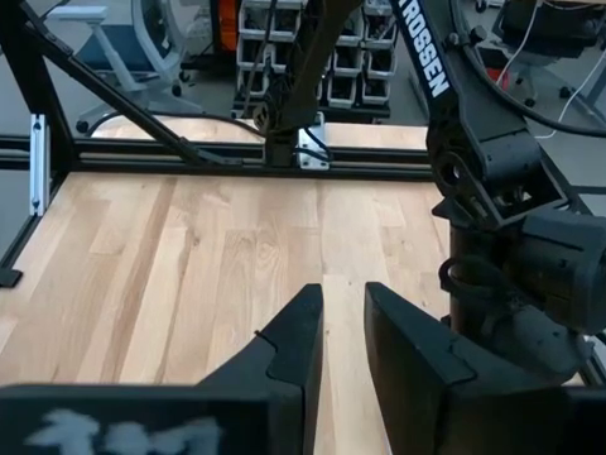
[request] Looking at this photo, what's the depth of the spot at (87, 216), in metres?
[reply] 0.618
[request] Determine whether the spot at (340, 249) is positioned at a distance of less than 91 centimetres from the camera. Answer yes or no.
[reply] Yes
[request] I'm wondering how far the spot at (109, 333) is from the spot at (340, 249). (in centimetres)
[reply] 32.4
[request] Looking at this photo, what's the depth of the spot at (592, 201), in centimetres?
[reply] 216.4
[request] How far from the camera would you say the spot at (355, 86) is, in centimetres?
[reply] 229.1
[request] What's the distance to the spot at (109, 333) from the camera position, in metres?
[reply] 0.483
